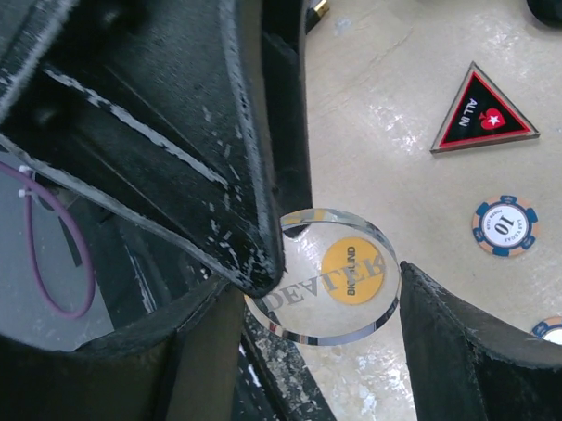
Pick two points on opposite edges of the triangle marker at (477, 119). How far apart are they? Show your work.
Real span: about 5.1 cm
Edge pixels: (451, 107), (520, 139)
Apparent span = sqrt((520 - 451)^2 + (139 - 107)^2) = 76 px
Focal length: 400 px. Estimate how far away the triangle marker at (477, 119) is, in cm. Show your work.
Distance = focal length * real span / apparent span = 400 * 5.1 / 76 = 26.8 cm
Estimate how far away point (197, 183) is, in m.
0.104
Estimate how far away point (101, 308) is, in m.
0.381
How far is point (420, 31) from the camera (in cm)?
30.9
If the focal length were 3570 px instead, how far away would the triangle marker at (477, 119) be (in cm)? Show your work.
Distance = focal length * real span / apparent span = 3570 * 5.1 / 76 = 239.6 cm
